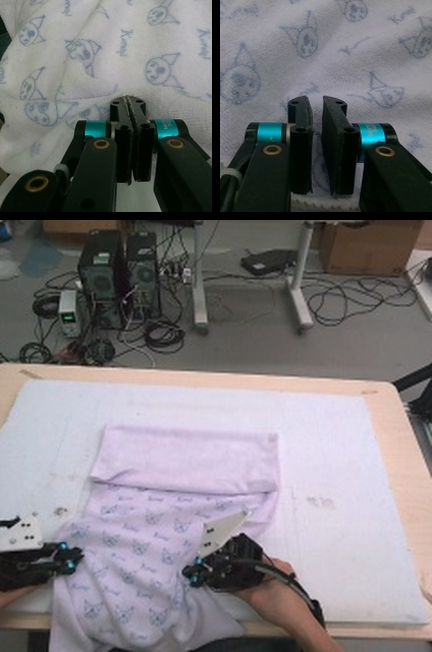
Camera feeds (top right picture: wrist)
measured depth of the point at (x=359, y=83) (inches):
4.8
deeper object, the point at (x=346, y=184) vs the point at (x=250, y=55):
point at (x=250, y=55)
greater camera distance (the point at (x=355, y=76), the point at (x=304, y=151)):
point at (x=355, y=76)
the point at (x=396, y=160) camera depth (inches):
2.7
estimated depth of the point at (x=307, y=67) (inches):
4.9
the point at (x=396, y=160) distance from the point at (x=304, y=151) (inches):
1.2
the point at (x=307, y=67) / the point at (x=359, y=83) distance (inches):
1.2
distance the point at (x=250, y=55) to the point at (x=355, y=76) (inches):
2.2
